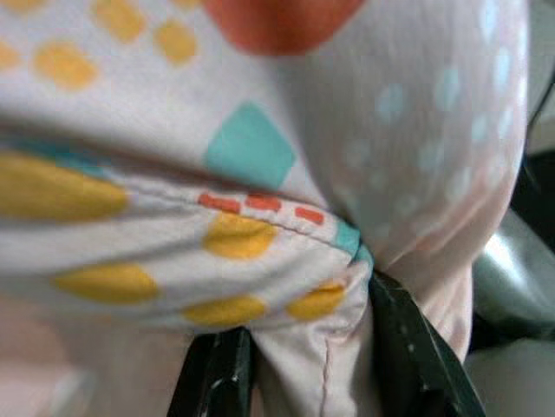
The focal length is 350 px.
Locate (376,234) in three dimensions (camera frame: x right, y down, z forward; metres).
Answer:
(0.023, 0.005, 0.082)

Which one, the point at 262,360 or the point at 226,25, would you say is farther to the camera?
the point at 262,360

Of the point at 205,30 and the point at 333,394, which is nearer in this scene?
the point at 205,30

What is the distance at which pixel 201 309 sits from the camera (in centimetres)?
6.6

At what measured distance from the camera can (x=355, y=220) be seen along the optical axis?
7.8 cm

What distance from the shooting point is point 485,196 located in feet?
0.26

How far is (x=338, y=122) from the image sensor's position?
62 mm

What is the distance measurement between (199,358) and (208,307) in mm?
10

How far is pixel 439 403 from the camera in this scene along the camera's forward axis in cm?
6.6

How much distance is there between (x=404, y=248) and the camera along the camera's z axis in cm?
8.7

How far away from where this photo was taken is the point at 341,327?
2.98 inches

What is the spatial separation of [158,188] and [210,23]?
2.7cm

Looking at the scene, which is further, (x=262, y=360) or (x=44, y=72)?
(x=262, y=360)

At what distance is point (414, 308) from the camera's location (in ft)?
0.26

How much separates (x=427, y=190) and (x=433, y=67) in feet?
0.08

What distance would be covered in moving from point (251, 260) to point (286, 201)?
1.2 centimetres

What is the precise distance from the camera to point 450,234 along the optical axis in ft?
0.28

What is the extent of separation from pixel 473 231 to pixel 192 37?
7.8cm

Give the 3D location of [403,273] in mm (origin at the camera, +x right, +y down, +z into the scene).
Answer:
(34, 17, 95)

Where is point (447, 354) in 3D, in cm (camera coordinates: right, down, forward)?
(3.4, 2.9, 7.1)
